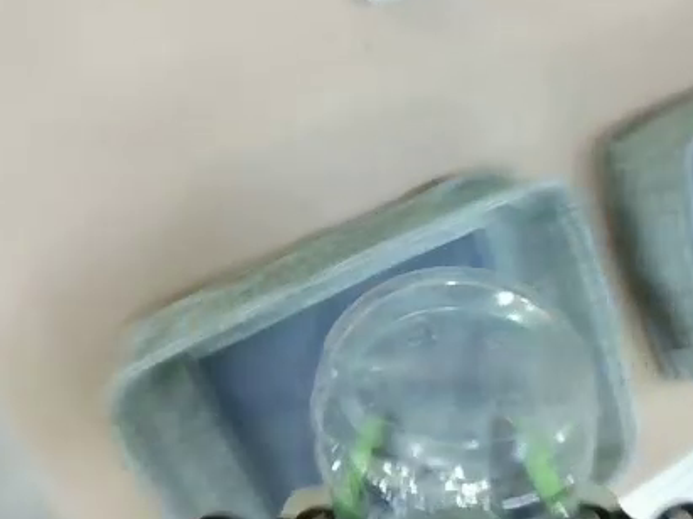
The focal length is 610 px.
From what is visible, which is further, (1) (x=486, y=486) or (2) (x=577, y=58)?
(2) (x=577, y=58)

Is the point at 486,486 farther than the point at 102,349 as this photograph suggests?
No

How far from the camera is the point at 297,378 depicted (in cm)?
39.2

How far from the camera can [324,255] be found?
1.140 feet

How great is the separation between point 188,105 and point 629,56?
314 mm

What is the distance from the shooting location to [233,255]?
0.38m

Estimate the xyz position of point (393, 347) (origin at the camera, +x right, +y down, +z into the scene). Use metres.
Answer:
(0.009, 0.017, 0.120)

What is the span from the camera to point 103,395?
0.37m

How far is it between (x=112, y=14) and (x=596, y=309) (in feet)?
1.14

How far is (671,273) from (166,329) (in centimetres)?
32.2

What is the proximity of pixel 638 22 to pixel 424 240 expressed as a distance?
0.26m

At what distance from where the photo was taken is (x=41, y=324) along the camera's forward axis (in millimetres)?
359

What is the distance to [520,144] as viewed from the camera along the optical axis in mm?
401

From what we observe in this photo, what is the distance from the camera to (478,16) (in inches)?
14.97

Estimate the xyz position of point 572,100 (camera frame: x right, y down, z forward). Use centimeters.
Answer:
(15.7, -11.5, 40.3)

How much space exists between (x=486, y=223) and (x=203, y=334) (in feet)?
0.65

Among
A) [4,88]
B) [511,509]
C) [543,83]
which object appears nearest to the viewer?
[511,509]

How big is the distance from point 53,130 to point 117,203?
0.06 meters

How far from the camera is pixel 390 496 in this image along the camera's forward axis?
0.10m

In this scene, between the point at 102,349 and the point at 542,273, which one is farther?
the point at 542,273

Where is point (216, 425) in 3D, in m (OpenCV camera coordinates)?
(-0.086, 0.107, 0.385)

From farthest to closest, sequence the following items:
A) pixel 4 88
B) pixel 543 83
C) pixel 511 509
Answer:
pixel 543 83 > pixel 4 88 > pixel 511 509

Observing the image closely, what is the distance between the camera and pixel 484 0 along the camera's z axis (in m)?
0.38
